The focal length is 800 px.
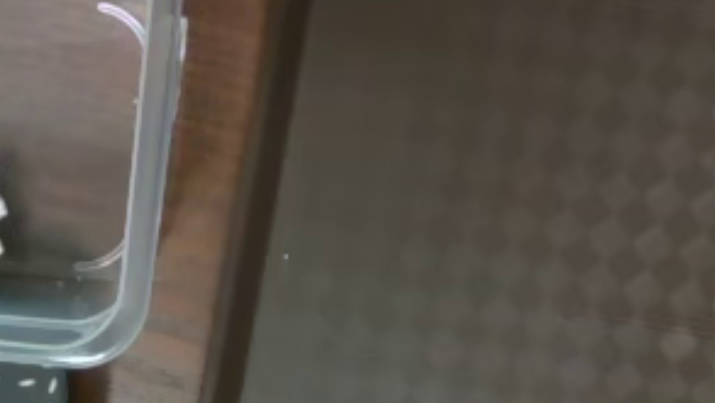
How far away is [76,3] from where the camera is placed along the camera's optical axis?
294 mm

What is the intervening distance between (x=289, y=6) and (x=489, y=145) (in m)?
0.092

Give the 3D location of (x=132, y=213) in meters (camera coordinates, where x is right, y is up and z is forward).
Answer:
(-0.059, -0.003, 0.202)

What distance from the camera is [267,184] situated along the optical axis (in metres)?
0.303

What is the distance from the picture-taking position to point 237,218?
30.2 centimetres

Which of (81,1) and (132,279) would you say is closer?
(132,279)

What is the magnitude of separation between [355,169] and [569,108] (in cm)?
8.4

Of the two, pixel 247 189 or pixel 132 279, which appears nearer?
pixel 132 279

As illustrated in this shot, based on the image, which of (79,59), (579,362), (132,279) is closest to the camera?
(132,279)

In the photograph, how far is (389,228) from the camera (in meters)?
0.309

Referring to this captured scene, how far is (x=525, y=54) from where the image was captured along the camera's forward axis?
0.316 m

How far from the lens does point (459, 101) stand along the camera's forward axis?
313mm

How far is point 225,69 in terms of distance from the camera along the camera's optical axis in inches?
11.89

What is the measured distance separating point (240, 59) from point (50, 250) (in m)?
0.103

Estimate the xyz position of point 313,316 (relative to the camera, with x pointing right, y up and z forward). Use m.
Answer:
(-0.018, -0.044, 0.305)

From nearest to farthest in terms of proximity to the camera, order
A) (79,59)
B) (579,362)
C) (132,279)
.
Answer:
(132,279)
(79,59)
(579,362)

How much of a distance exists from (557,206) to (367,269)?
3.01 inches

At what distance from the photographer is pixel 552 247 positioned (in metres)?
0.316

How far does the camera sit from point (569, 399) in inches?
12.47

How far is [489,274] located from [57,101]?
17.7 centimetres

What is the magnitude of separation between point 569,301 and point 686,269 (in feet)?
0.153

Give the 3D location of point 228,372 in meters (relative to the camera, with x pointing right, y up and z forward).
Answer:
(-0.051, -0.066, 0.300)

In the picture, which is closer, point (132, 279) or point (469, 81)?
point (132, 279)
